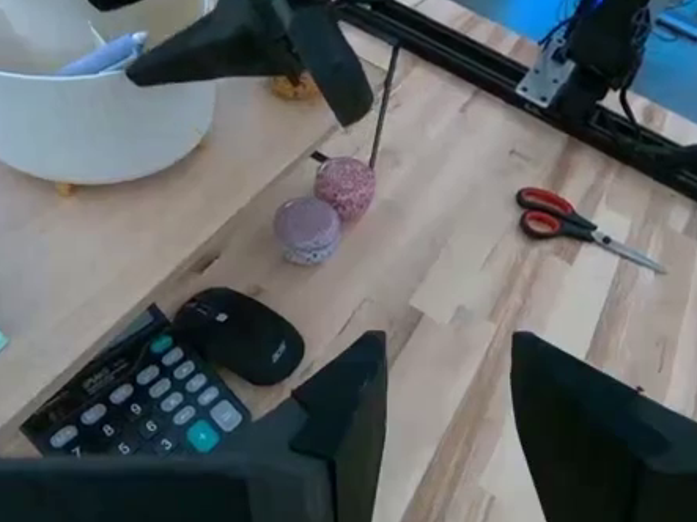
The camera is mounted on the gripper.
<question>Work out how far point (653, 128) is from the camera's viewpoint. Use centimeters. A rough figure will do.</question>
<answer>I'd estimate 75 centimeters.</answer>
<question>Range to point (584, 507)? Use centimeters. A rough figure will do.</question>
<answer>It's roughly 7 centimeters from the lens.</answer>
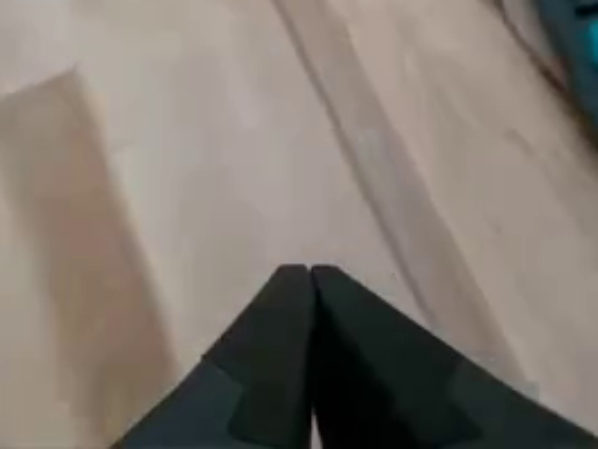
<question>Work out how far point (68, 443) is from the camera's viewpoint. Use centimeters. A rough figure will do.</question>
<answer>I'd estimate 19 centimeters.</answer>
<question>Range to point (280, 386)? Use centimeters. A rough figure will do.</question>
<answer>It's roughly 7 centimeters from the lens.</answer>
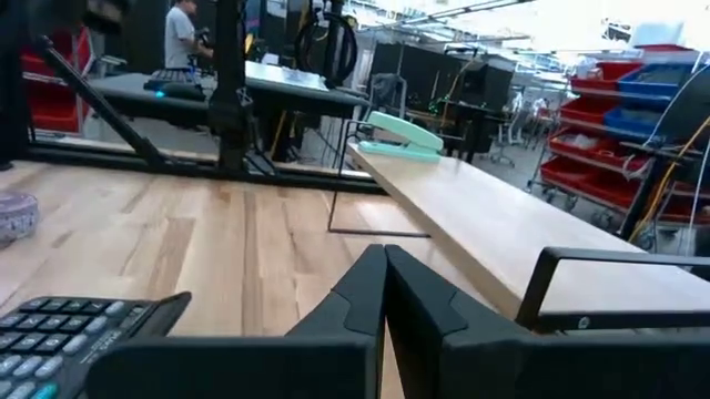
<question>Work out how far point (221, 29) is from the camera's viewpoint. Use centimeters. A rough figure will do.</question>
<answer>I'd estimate 65 centimeters.</answer>
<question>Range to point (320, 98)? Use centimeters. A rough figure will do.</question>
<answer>It's roughly 116 centimeters from the lens.</answer>
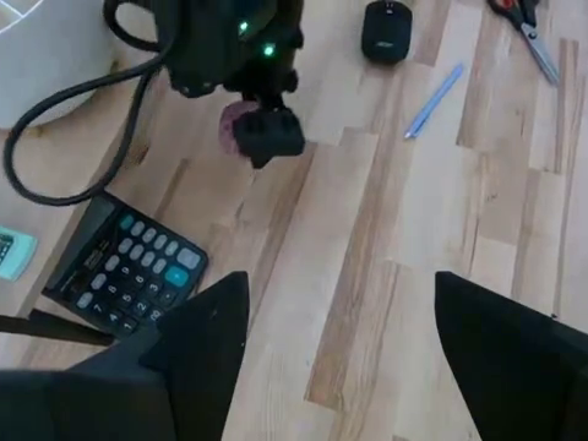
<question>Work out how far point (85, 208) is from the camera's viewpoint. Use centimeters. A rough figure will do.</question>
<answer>I'd estimate 30 centimeters.</answer>
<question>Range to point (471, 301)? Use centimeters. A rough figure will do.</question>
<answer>It's roughly 8 centimeters from the lens.</answer>
